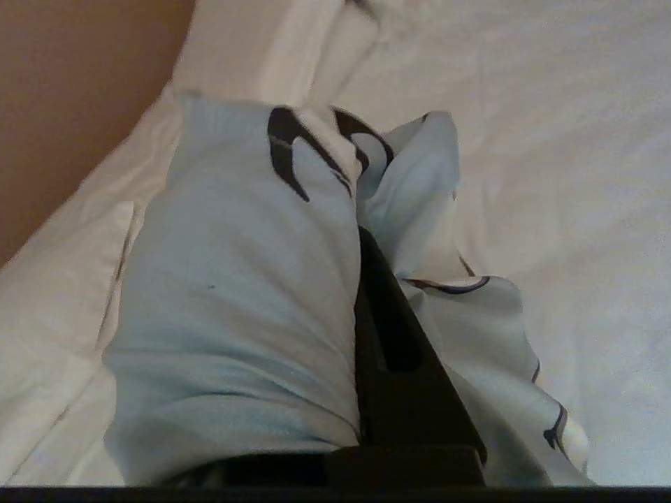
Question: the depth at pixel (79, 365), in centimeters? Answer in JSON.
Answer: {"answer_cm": 92.8}

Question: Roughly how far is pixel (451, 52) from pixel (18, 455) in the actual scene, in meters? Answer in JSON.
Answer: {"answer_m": 1.351}

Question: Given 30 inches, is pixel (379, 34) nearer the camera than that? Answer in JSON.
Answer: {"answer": false}

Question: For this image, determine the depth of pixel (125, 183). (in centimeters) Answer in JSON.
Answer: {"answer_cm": 130.1}

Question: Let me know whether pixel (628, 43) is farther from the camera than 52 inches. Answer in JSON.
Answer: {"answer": false}

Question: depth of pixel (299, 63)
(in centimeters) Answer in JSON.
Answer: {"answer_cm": 97.3}

